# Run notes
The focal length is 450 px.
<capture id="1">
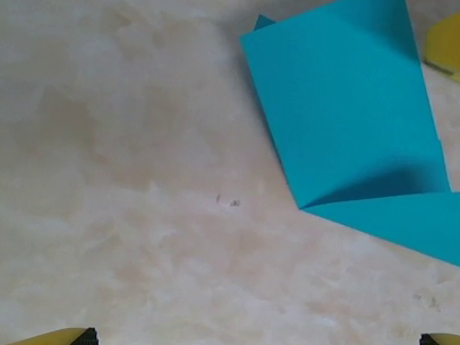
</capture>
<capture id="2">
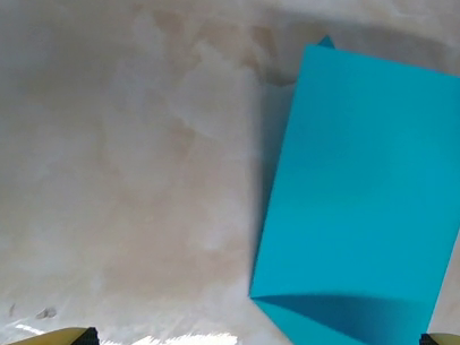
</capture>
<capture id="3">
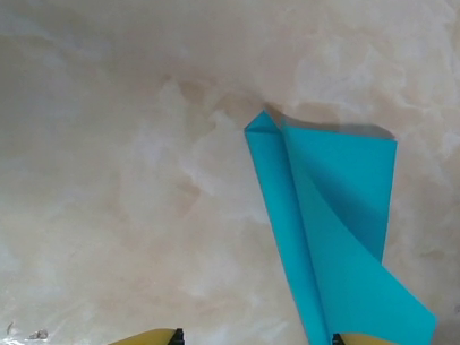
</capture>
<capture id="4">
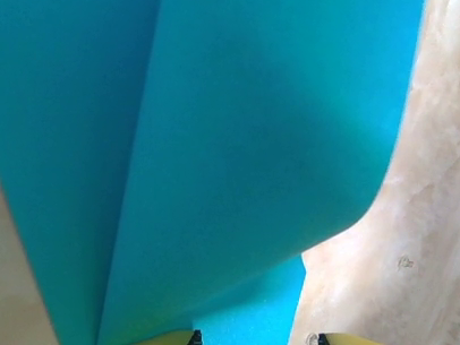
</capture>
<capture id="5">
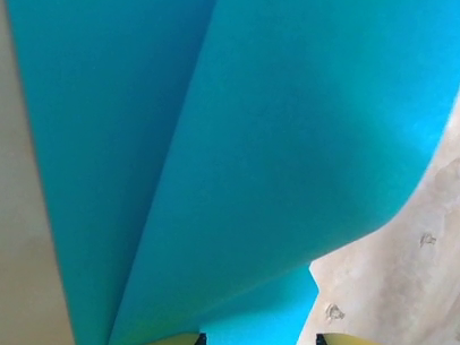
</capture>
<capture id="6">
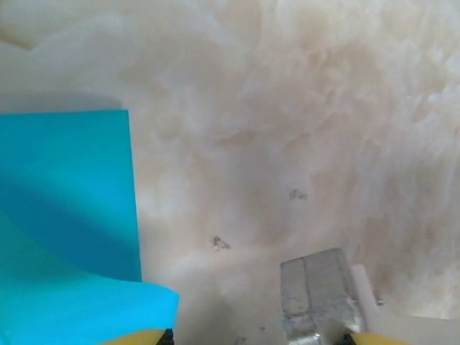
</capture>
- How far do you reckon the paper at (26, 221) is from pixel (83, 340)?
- About 4.9 centimeters, straight-line.
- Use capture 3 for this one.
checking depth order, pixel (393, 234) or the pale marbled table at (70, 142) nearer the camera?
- The pale marbled table at (70, 142), it seems.
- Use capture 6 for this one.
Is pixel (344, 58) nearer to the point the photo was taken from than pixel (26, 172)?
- no
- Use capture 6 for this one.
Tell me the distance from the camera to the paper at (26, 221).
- That's 14.2 centimeters.
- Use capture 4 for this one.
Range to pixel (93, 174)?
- Somewhere near 6.8 centimeters.
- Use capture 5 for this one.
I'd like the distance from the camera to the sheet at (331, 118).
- It's about 6.9 centimeters away.
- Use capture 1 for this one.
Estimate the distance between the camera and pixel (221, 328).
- It's roughly 23.5 centimeters from the lens.
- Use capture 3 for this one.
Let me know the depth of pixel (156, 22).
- 16.0 centimeters from the camera.
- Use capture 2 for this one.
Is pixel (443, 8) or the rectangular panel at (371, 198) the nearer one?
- The rectangular panel at (371, 198) is nearer.
